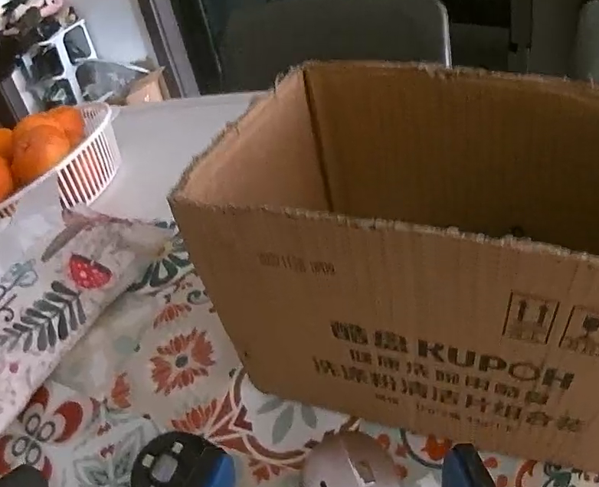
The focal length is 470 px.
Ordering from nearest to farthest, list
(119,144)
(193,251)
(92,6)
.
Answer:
1. (193,251)
2. (119,144)
3. (92,6)

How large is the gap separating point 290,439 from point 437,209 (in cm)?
17.5

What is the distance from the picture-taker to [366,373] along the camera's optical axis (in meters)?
0.211

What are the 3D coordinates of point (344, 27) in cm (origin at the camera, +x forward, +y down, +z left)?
(62.9, -31.5, -5.7)

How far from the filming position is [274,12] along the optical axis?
2.206ft

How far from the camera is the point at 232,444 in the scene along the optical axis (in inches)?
10.43

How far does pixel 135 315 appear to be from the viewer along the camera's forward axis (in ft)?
1.215

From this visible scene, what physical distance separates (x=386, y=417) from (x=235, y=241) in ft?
0.427

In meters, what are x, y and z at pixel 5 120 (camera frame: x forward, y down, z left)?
(1.759, -0.604, 1.292)

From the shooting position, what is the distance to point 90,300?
35.2cm

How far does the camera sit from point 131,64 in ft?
5.684

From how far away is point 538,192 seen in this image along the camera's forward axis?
0.263 metres

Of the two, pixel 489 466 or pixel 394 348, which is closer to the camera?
pixel 394 348

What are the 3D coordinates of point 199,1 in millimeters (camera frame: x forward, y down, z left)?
(1589, -922, 381)

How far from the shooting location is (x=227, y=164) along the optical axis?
0.225m

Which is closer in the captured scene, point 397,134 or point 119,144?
point 397,134

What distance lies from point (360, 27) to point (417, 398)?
22.01 inches

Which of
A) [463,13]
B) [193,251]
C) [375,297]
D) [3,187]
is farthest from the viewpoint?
[463,13]

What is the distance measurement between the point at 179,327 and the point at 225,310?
0.138 meters

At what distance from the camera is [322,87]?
281mm

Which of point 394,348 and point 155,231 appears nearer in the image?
point 394,348

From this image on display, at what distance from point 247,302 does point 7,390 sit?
0.741 feet

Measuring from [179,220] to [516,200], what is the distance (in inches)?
7.97
